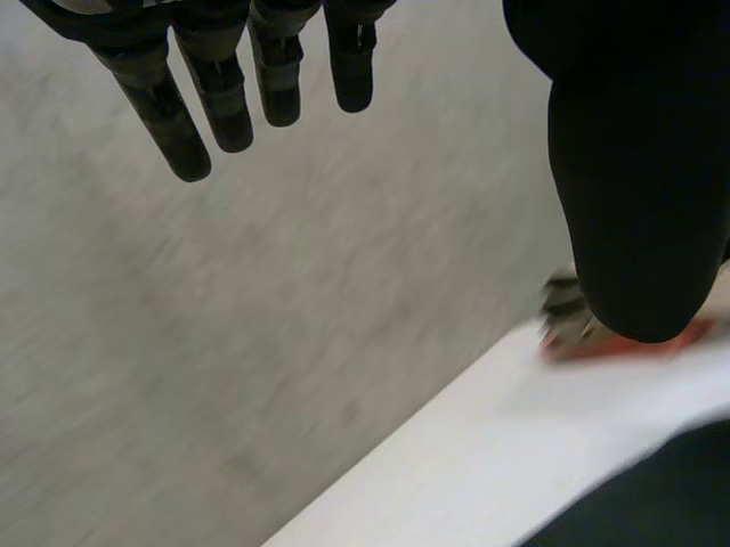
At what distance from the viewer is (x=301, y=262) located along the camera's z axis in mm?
729

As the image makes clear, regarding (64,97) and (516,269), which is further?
(516,269)

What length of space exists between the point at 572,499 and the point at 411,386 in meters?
0.411

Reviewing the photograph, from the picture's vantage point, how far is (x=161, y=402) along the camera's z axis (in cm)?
57.6

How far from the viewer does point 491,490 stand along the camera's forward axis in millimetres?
457

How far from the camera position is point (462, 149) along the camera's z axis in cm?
100.5

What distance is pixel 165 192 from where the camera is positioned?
2.100ft

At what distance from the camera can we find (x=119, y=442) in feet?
1.778

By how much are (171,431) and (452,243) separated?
2.008 feet

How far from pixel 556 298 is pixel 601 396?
15.7cm

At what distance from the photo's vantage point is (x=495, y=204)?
1.022 m

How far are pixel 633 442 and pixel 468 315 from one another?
48.8cm

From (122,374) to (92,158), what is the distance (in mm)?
291

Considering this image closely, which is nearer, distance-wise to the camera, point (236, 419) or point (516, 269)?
point (236, 419)

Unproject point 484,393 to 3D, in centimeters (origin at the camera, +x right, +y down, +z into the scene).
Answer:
(18.5, 18.3, 70.1)

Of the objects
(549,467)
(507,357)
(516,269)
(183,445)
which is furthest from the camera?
(516,269)

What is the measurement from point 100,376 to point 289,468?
0.282m

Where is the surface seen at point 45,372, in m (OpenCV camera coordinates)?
(-0.376, 0.111, 0.519)

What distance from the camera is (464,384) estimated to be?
30.77 inches

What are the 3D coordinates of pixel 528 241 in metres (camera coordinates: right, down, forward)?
(0.383, -0.086, 1.055)

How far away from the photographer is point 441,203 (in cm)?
93.1

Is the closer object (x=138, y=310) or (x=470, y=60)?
(x=138, y=310)

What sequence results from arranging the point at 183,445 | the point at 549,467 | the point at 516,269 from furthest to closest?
the point at 516,269 → the point at 183,445 → the point at 549,467
